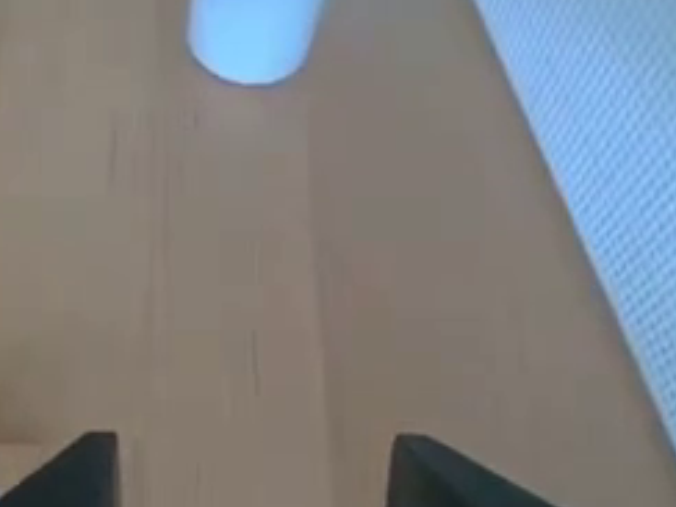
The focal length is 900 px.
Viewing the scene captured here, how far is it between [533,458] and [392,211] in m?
0.08

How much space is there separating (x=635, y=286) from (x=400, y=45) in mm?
108

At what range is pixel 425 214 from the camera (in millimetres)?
274

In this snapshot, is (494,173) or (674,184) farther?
(494,173)

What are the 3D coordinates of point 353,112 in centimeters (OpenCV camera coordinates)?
(0.3, -4.3, 28.8)

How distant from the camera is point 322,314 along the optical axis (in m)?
0.25

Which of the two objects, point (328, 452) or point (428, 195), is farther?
point (428, 195)

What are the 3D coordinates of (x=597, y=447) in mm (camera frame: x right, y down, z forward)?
(66, 51, 246)

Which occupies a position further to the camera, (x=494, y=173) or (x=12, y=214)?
(x=494, y=173)

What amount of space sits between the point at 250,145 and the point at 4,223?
0.08m

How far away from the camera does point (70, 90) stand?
0.880ft

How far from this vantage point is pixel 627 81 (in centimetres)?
24.9

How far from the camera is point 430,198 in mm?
278

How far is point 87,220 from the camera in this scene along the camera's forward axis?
0.25 metres

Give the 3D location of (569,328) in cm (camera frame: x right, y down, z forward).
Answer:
(6.2, 2.1, 26.4)

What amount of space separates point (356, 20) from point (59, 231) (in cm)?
12.5

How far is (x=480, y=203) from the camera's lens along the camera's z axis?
280mm

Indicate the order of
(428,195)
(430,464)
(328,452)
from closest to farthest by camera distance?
(430,464) < (328,452) < (428,195)

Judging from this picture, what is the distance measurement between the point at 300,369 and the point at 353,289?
3.0cm

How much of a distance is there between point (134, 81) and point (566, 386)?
0.500 feet

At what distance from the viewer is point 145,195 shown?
0.26 m

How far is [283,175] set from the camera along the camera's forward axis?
0.27m

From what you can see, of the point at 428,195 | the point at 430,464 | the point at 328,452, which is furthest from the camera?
the point at 428,195
